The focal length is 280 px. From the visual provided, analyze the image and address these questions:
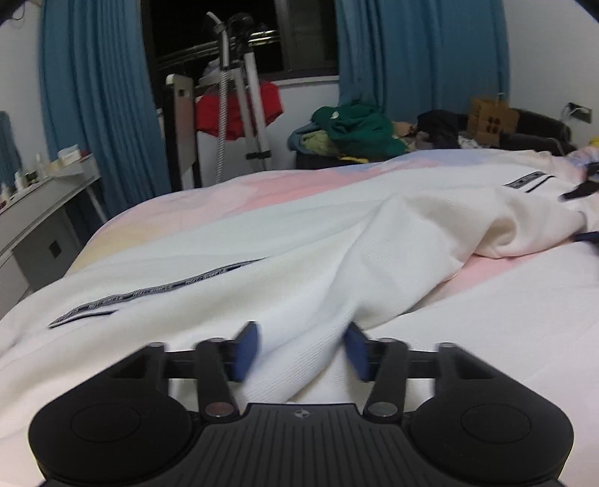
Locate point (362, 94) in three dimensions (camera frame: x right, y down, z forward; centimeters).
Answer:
(34.2, -94.4, 136.7)

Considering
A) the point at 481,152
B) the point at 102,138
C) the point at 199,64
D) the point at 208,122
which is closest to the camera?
the point at 481,152

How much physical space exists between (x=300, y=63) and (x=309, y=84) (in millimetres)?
208

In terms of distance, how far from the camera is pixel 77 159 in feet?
3.95

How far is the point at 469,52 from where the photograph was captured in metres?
1.20

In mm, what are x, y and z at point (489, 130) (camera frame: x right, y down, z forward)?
(1147, -793, 1285)

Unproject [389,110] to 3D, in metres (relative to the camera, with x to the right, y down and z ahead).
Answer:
(0.521, -0.891, 1.429)

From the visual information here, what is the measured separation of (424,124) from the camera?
124.9 cm

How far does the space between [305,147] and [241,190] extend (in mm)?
1048

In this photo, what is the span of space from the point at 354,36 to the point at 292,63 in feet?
1.47

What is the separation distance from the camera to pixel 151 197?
5.158 ft

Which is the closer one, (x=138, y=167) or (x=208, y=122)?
(x=208, y=122)

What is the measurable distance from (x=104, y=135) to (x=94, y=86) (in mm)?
361

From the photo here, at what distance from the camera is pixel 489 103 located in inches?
47.12

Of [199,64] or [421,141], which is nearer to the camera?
[421,141]

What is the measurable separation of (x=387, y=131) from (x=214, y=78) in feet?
4.92

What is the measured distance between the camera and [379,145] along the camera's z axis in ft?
3.61

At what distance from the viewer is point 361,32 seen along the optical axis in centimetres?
114.3

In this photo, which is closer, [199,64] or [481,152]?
[481,152]

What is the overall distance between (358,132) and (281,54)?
0.89m

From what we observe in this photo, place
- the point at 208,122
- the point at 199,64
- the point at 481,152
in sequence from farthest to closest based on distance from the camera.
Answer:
the point at 199,64, the point at 208,122, the point at 481,152

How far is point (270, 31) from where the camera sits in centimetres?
136.7

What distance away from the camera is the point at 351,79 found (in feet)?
4.36
